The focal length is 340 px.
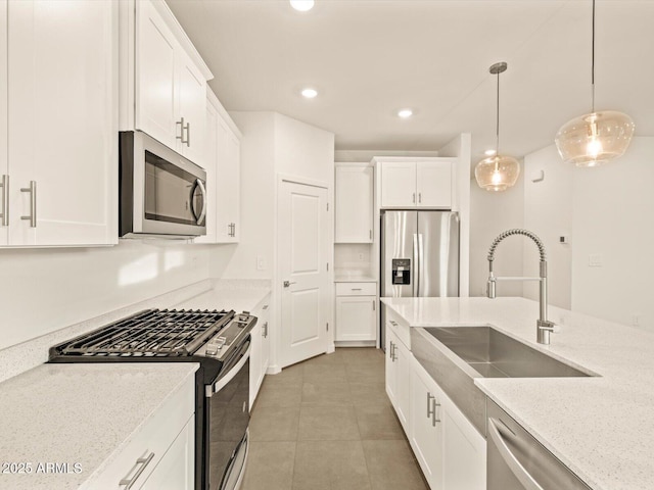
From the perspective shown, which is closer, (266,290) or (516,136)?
(266,290)

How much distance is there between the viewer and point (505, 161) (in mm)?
2871

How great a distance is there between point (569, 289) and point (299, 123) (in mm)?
4058

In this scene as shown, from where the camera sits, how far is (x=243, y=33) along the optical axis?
86.2 inches

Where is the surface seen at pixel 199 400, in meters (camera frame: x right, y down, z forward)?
(-0.46, 0.56, 1.24)

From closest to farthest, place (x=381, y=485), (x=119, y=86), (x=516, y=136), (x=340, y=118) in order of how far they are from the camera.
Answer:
(x=119, y=86)
(x=381, y=485)
(x=340, y=118)
(x=516, y=136)

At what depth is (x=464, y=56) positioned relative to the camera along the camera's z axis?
2473 mm

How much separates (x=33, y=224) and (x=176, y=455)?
80 cm

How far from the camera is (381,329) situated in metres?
4.32

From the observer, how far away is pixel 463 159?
424cm

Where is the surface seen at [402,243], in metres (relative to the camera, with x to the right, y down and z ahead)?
(0.92, -0.02, 4.17)

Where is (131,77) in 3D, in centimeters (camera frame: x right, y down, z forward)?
(-72, -62, 126)

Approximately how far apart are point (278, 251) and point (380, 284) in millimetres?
1472

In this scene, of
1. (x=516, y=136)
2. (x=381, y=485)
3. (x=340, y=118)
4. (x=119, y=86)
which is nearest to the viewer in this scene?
(x=119, y=86)

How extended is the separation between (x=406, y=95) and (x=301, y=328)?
2563 mm

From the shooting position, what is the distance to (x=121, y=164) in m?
1.23

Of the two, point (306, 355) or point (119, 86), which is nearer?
point (119, 86)

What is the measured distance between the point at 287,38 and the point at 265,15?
0.25 m

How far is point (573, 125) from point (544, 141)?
3.29 m

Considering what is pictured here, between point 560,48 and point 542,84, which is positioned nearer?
point 560,48

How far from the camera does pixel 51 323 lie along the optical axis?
128 centimetres

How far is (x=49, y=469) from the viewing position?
2.10 ft

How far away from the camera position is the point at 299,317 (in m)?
3.71
